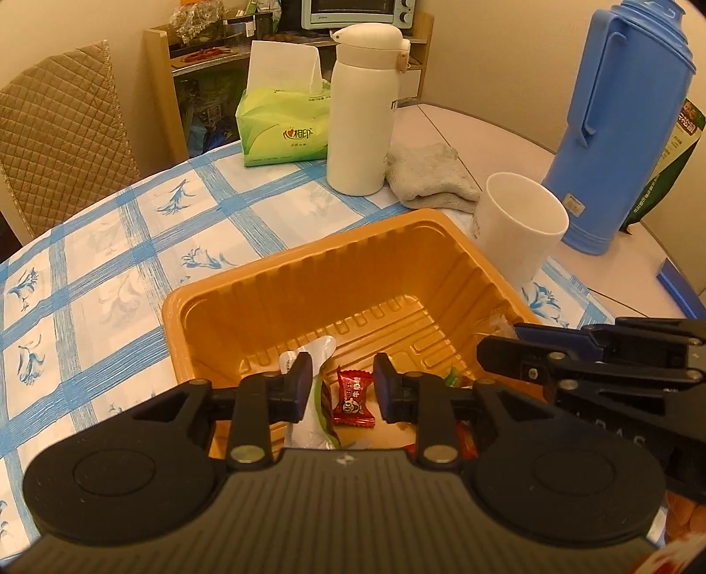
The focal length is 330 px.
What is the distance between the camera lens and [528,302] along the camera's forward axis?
0.280 metres

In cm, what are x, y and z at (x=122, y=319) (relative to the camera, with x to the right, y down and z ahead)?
(-19.7, 3.5, 24.2)

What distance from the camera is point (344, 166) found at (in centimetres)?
33.7

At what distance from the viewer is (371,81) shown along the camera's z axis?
0.847 ft

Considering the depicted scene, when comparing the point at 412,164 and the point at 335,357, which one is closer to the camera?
the point at 335,357

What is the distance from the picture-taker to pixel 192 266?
28.4 centimetres

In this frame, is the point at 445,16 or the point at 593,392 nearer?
the point at 593,392

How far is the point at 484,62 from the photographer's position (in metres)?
0.829

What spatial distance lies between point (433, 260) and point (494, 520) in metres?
0.224

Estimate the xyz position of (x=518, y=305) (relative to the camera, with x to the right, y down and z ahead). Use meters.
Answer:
(0.115, 0.017, 0.197)

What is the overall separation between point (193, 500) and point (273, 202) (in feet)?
1.083

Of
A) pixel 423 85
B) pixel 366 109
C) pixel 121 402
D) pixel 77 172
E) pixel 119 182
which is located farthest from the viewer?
pixel 423 85

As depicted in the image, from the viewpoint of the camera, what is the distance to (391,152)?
373 millimetres

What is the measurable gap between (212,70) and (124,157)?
45.3 centimetres

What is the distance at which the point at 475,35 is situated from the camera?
0.788 m

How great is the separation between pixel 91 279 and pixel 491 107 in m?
1.146

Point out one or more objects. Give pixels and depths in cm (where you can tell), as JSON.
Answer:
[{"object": "crumpled grey cloth", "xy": [429, 177], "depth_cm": 34.9}, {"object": "tall white insulated flask", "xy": [361, 111], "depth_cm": 28.4}, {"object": "plain white cup", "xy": [515, 229], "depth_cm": 22.8}, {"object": "orange ribbed plastic tray", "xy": [309, 281], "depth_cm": 22.2}, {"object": "big blue plastic thermos jug", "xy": [617, 126]}, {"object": "blue-and-white checked tablecloth", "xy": [111, 274], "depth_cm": 27.1}]

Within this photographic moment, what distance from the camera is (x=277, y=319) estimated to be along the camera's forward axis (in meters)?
0.226
